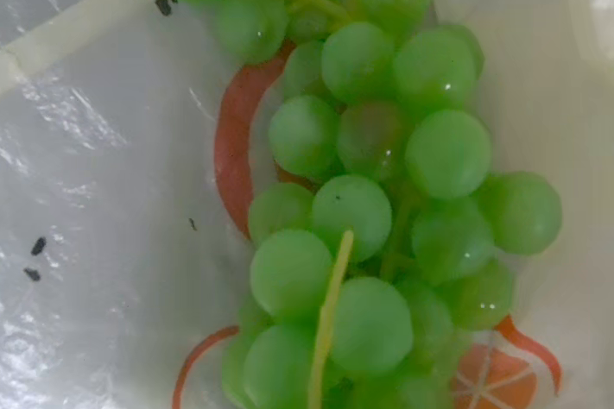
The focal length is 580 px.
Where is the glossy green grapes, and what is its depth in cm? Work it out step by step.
Location: (363, 241)
Opposite edges: (322, 185), (383, 246)
Span in pixels = sqrt((383 - 322)^2 + (246 - 185)^2) = 86 px
Actual span ≈ 1.8 cm
Distance from the camera = focal length * actual span / span in pixels = 580 * 1.8 / 86 = 12.1 cm
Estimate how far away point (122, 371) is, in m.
0.15
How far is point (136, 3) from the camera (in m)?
0.15
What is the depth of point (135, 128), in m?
0.15
